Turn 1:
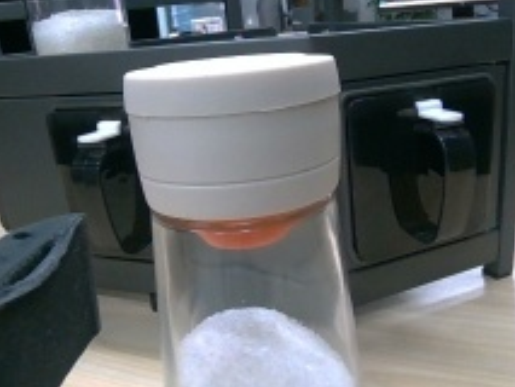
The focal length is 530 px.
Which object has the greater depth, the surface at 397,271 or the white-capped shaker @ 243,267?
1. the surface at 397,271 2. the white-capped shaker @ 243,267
1
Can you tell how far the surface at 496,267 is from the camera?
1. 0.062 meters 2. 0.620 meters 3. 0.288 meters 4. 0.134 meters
3
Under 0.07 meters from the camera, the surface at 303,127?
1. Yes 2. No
2
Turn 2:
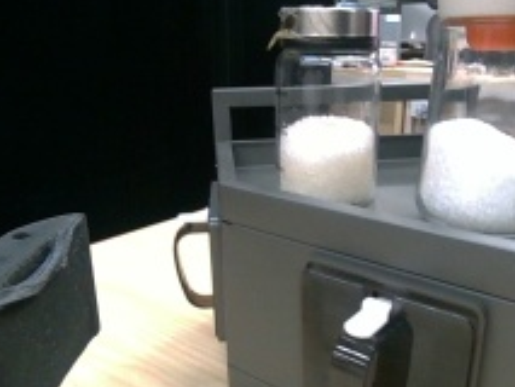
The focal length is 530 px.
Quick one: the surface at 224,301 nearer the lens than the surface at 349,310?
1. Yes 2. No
2
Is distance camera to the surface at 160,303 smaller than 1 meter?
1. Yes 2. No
1
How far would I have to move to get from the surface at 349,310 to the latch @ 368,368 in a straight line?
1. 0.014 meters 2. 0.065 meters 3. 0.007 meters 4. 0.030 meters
4
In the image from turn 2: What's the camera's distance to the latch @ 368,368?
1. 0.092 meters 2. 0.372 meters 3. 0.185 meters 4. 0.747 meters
3
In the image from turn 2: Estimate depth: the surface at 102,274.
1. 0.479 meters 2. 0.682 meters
1
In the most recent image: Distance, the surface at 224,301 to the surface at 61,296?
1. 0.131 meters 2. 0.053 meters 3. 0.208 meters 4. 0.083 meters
3
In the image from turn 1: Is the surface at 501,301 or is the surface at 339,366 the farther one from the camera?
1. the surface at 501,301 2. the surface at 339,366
1
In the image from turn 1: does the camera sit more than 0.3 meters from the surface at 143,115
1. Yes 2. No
2
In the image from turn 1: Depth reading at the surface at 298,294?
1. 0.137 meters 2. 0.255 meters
1
